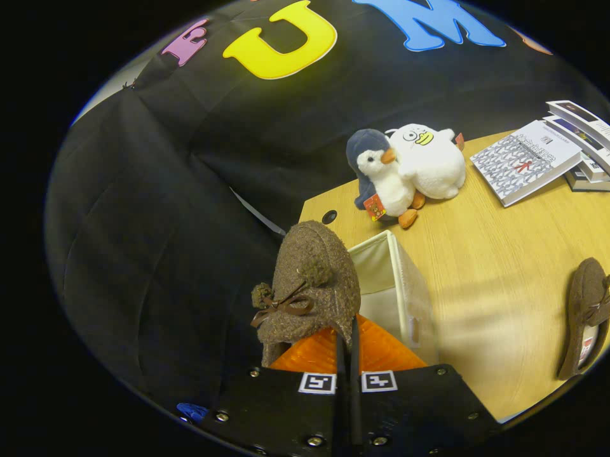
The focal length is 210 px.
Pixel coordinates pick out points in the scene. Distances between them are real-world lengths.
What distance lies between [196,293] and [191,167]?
61.9 cm

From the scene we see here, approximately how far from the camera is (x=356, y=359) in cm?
8.0

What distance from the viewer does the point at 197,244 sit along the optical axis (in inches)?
31.49

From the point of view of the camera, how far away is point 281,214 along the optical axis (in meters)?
1.061

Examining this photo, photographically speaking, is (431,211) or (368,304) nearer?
(368,304)

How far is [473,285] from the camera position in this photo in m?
0.251

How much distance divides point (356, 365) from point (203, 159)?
103.3 cm

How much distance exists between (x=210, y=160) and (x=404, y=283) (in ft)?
3.153

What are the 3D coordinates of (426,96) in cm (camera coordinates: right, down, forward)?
(29.1, -41.5, 37.6)

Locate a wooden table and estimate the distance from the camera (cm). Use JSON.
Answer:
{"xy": [507, 266], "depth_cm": 21.6}

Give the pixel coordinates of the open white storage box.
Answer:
(393, 279)

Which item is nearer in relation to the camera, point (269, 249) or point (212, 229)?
point (212, 229)

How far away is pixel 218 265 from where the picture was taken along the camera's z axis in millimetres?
839

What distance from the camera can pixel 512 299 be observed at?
181 millimetres

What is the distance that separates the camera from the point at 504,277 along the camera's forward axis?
0.212m

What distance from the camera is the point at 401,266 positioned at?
201mm

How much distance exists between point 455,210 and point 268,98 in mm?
647

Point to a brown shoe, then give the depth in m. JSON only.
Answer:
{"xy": [310, 285], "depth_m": 0.134}

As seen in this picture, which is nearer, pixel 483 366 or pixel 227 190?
pixel 483 366

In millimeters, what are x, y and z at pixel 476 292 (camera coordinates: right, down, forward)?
(275, 121, 241)
